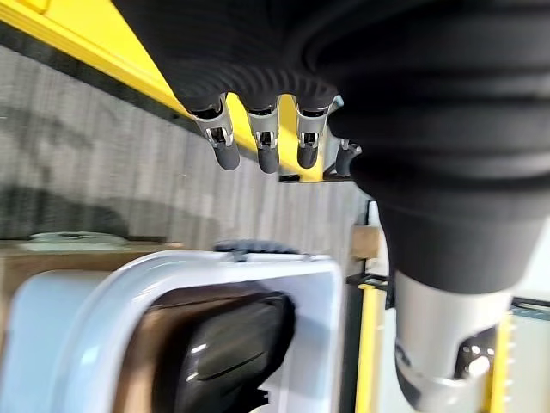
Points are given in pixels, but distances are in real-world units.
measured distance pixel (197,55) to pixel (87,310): 203 mm
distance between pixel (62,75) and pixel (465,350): 661 mm
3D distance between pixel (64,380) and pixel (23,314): 139 mm
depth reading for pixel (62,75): 474 mm
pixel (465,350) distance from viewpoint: 68 mm
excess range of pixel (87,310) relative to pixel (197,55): 125 mm
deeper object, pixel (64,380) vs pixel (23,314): pixel (23,314)
